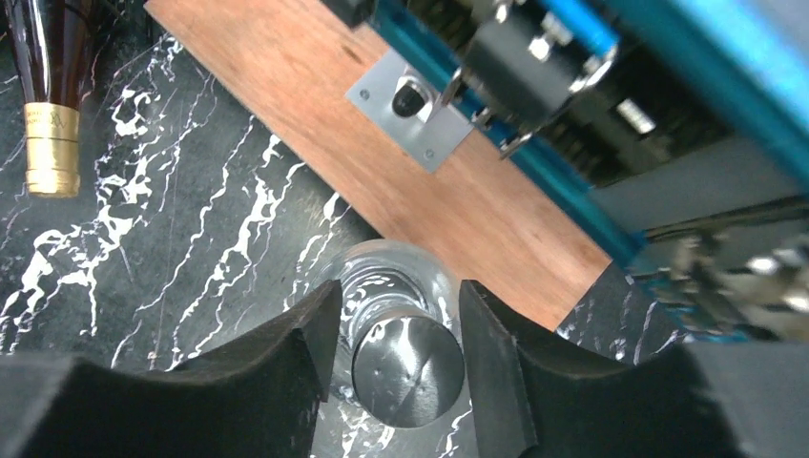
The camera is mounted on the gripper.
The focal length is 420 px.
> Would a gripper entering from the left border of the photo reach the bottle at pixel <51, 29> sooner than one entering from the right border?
Yes.
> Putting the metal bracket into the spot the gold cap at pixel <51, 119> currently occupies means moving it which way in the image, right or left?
Left.
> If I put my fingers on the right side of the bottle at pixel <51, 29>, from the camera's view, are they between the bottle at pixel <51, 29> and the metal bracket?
Yes.
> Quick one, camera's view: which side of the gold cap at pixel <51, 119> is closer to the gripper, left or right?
Right.
